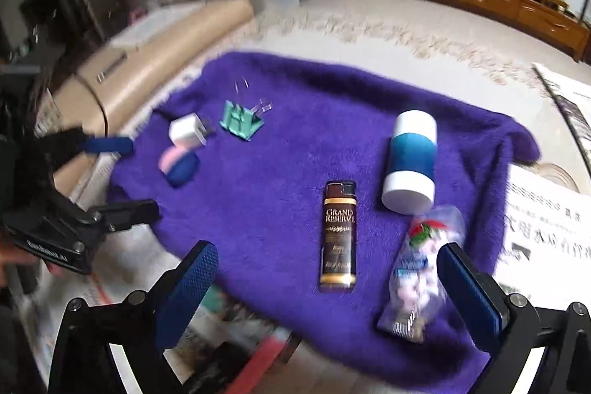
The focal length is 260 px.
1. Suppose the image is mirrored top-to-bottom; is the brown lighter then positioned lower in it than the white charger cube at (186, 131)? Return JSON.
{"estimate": "no"}
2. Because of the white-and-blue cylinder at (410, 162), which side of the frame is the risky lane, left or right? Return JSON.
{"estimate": "right"}
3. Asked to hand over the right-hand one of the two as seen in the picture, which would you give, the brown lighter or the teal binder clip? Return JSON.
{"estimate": "the brown lighter"}
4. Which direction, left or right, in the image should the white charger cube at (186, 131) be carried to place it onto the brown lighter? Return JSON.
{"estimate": "right"}
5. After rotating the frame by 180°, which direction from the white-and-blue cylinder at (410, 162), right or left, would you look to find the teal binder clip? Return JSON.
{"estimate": "right"}
